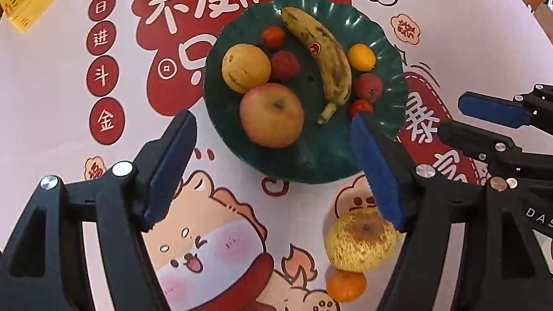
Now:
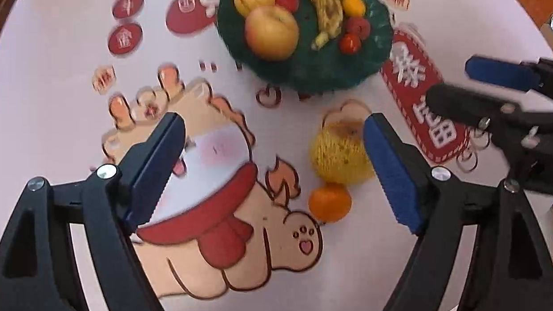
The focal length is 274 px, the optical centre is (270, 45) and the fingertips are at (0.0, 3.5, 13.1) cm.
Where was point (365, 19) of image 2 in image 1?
[376, 76]
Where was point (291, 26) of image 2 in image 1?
[294, 114]
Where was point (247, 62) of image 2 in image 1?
[248, 158]
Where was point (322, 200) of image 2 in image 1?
[339, 286]
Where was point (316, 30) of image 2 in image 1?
[321, 99]
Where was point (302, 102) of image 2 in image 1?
[312, 185]
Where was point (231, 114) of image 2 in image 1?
[238, 207]
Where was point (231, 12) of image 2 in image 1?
[220, 85]
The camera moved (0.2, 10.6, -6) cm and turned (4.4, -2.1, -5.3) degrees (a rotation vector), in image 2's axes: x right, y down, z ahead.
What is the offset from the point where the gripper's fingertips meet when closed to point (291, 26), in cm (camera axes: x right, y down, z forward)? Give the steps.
In image 1: (294, 114)
Lens distortion: small
With the camera's turn undone = (294, 114) rotated by (-4.4, 2.1, 5.3) degrees = (297, 140)
Disparity in y = 140 - 26 = 114 px
Pixels from centre = 140 - 45 = 95 px
Depth = (focal length × move down - pixels from centre × move ahead) / disparity = (274 × 10.6 - 95 × (-6)) / 114 = (2904.4 - (-570)) / 114 = 3474.4 / 114 = 30.5 cm
Right of the camera = (x - centre x) × depth / focal length = (291 - 270) × 30.5 / 274 = 2.3 cm
Down from the camera = (y - centre y) × depth / focal length = (26 - 45) × 30.5 / 274 = -2.1 cm
From the fingertips = (right, down, depth) - fingertips = (2.3, -2.1, 30.5) - (0.0, 3.5, 13.1) = (2.3, -5.6, 17.4) cm
Between the fingers? no
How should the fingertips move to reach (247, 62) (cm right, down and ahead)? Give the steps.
In image 1: (248, 158)
Lens distortion: small
With the camera's turn undone = (248, 158) rotated by (-4.4, 2.1, 5.3) degrees = (246, 181)
Disparity in y = 181 - 62 = 119 px
Pixels from centre = 181 - 45 = 136 px
Depth = (focal length × move down - pixels from centre × move ahead) / disparity = (274 × 10.6 - 136 × (-6)) / 119 = (2904.4 - (-816)) / 119 = 3720.4 / 119 = 31.3 cm
Right of the camera = (x - centre x) × depth / focal length = (247 - 270) × 31.3 / 274 = -2.6 cm
Down from the camera = (y - centre y) × depth / focal length = (62 - 45) × 31.3 / 274 = 1.9 cm
From the fingertips = (right, down, depth) - fingertips = (-2.6, 1.9, 31.3) - (0.0, 3.5, 13.1) = (-2.6, -1.6, 18.2) cm
Between the fingers? no
